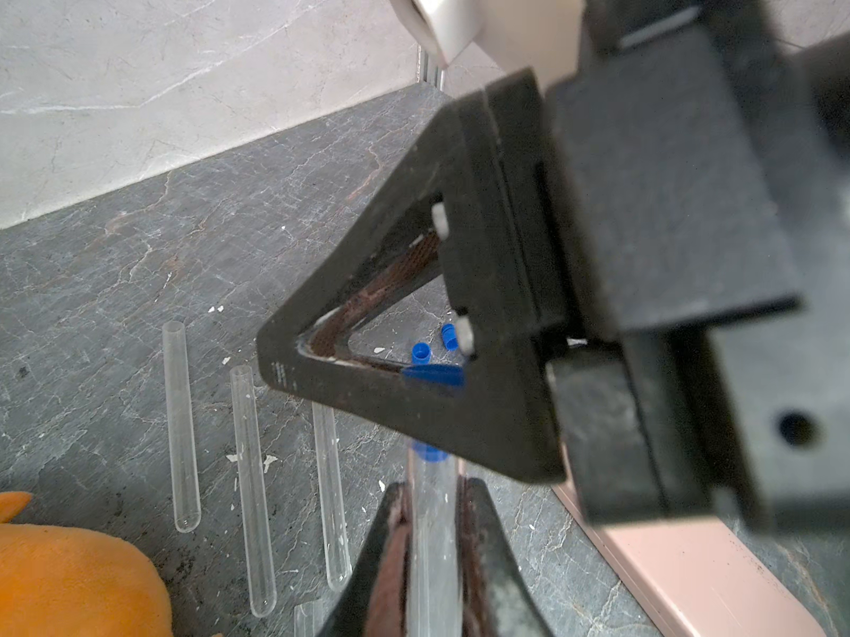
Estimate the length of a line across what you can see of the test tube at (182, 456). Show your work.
Actual size: about 15.4 cm
Endpoints: (170, 320), (189, 531)
Apparent size = sqrt((189 - 170)^2 + (531 - 320)^2) = 212 px
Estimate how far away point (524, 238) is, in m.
0.063
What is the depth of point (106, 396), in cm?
26.6
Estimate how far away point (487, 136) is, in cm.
6.7
